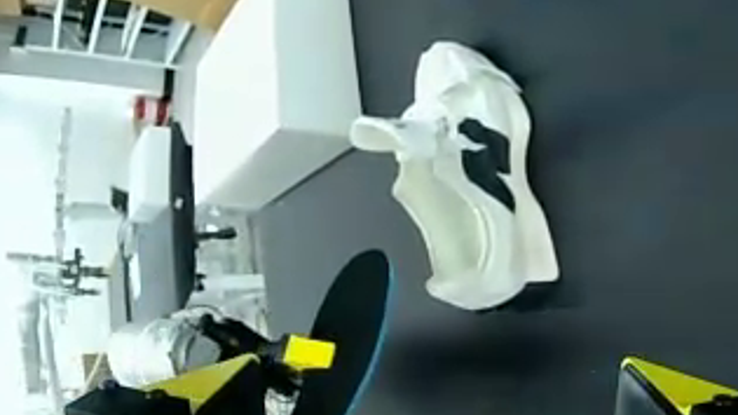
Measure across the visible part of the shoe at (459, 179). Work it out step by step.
Real span ≈ 13.4 cm
Edges: (404, 207), (525, 146)
Apparent span = √((525 - 404)² + (207 - 146)²) = 136 px
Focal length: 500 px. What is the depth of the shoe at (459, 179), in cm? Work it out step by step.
Distance from the camera = focal length × real span / apparent span = 500 × 13.4 / 136 = 49.3 cm
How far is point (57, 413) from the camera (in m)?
1.051
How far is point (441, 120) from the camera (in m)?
0.467
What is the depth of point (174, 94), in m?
4.371
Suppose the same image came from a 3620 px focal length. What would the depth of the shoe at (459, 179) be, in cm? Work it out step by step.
Distance from the camera = focal length × real span / apparent span = 3620 × 13.4 / 136 = 356.7 cm
